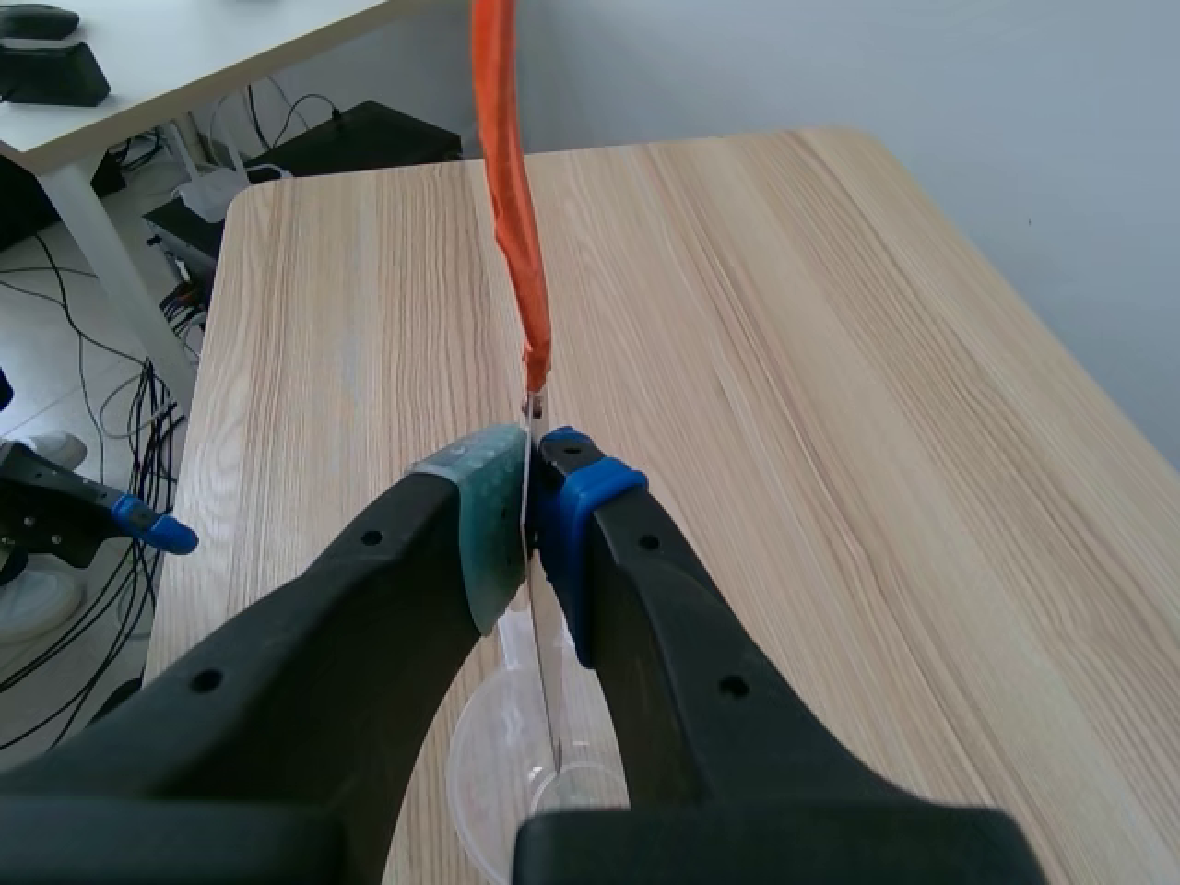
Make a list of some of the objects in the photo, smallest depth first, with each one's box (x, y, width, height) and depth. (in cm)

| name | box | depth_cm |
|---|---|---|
| clear plastic cup | [446, 610, 181, 275] | 25.7 |
| black box | [144, 101, 317, 192] | 116.7 |
| black box | [0, 155, 125, 94] | 170.7 |

